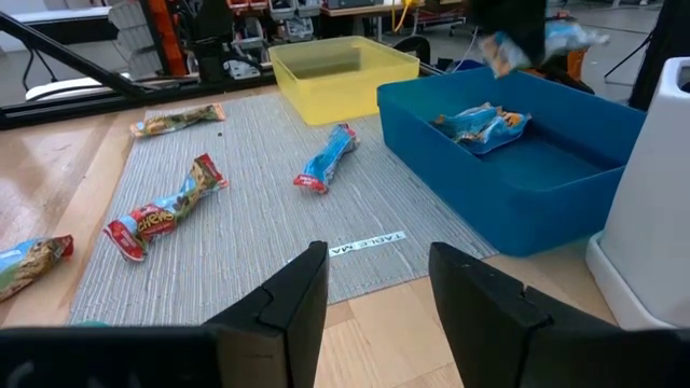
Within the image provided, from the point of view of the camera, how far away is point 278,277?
0.257ft

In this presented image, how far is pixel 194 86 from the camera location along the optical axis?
0.647 m

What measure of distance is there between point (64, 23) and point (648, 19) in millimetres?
6464

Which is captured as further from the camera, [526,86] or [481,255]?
[526,86]

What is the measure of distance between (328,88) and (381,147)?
11.6 cm

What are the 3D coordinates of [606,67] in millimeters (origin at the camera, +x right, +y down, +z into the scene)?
(2369, -1181, 3163)

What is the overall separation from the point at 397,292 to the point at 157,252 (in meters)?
0.204

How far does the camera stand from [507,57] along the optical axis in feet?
0.987

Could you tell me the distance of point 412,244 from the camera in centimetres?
28.6

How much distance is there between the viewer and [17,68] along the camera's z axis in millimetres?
3722

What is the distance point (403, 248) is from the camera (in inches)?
11.11

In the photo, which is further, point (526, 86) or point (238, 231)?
point (526, 86)

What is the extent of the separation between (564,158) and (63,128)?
2.387 feet

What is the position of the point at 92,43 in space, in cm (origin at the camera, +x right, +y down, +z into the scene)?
(-276.6, -166.5, 376.9)

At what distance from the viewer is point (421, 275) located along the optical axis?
257 mm

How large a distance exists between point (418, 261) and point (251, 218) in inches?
6.26

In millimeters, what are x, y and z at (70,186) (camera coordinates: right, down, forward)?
(-320, -11, 402)

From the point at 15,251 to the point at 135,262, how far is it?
8.5 cm

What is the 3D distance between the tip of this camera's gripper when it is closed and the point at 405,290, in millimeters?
149

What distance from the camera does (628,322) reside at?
204 mm

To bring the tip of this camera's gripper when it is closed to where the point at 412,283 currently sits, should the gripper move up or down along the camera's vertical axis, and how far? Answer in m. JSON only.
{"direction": "down", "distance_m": 0.044}

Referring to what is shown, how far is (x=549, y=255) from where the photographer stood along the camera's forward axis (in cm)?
26.5

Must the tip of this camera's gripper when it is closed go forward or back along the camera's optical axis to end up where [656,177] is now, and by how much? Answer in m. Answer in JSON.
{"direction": "forward", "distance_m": 0.063}

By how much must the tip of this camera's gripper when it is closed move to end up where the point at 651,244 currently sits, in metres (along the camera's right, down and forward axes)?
(0.149, 0.006, 0.073)

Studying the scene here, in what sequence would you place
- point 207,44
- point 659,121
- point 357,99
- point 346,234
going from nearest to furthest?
point 659,121 → point 346,234 → point 357,99 → point 207,44

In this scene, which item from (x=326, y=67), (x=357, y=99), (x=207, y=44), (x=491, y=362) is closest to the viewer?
(x=491, y=362)

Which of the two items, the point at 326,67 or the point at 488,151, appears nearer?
the point at 488,151
